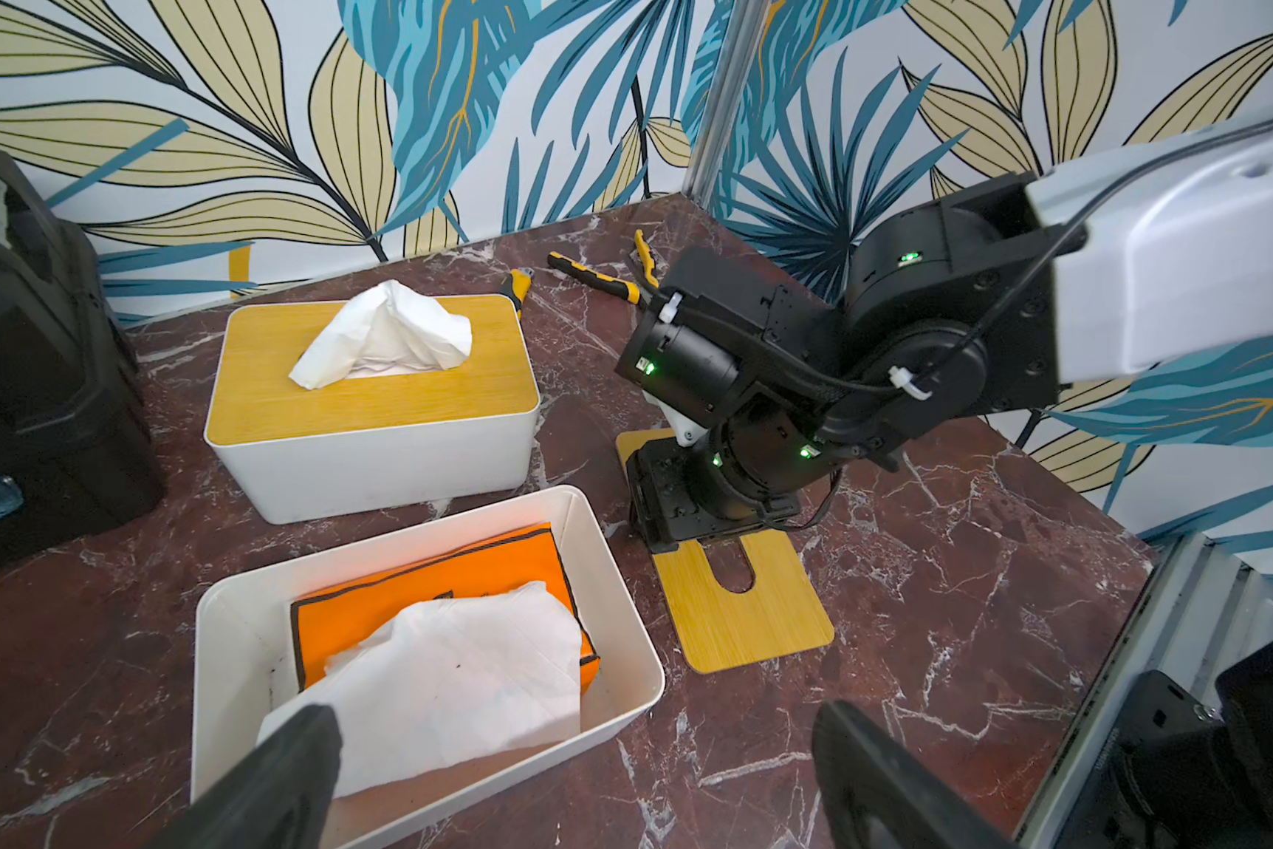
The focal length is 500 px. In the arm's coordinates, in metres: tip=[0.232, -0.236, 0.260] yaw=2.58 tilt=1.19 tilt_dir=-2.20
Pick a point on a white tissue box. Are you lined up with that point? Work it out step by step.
White tissue box: at (243, 611)
Going straight down, the gripper lands at: (498, 841)
Gap right in the image ≈ -0.148 m
Gap up in the image ≈ 0.084 m
Image right, in the arm's axes = (cos(yaw), sin(yaw)) = (cos(2.58), sin(2.58)) = (-0.846, 0.533)
Image up, in the arm's axes = (-sin(yaw), cos(yaw)) = (-0.533, -0.846)
Move = gap right × image right + gap up × image up = -0.148 × (-0.846, 0.533) + 0.084 × (-0.533, -0.846) = (0.080, -0.150) m
Goal = tip + move = (0.232, -0.236) + (0.080, -0.150) = (0.312, -0.386) m
Distance to move = √(0.080² + (-0.150)²) = 0.170 m
Lined up (within 0.02 m)? 0.170 ≥ 0.02, so no
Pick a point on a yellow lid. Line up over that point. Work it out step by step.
Yellow lid: at (262, 408)
Going straight down, the gripper lands at: (498, 841)
Gap right in the image ≈ -0.176 m
Gap up in the image ≈ 0.200 m
Image right, in the arm's axes = (cos(yaw), sin(yaw)) = (cos(2.58), sin(2.58)) = (-0.846, 0.533)
Image up, in the arm's axes = (-sin(yaw), cos(yaw)) = (-0.533, -0.846)
Move = gap right × image right + gap up × image up = -0.176 × (-0.846, 0.533) + 0.200 × (-0.533, -0.846) = (0.042, -0.263) m
Goal = tip + move = (0.232, -0.236) + (0.042, -0.263) = (0.274, -0.499) m
Distance to move = √(0.042² + (-0.263)²) = 0.266 m
Lined up before moving (within 0.02 m)? 0.266 ≥ 0.02, so no
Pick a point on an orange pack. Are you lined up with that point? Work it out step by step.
Orange pack: at (341, 614)
Going straight down, the gripper lands at: (498, 841)
Gap right in the image ≈ -0.097 m
Gap up in the image ≈ 0.085 m
Image right, in the arm's axes = (cos(yaw), sin(yaw)) = (cos(2.58), sin(2.58)) = (-0.846, 0.533)
Image up, in the arm's axes = (-sin(yaw), cos(yaw)) = (-0.533, -0.846)
Move = gap right × image right + gap up × image up = -0.097 × (-0.846, 0.533) + 0.085 × (-0.533, -0.846) = (0.037, -0.124) m
Goal = tip + move = (0.232, -0.236) + (0.037, -0.124) = (0.269, -0.360) m
Distance to move = √(0.037² + (-0.124)²) = 0.129 m
Lined up (within 0.02 m)? 0.129 ≥ 0.02, so no
